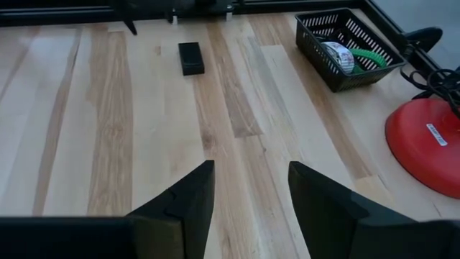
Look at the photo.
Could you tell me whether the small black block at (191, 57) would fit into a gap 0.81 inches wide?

No

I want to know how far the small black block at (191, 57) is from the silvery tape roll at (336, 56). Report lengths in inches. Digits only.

8.7

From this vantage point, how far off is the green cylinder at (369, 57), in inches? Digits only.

14.2

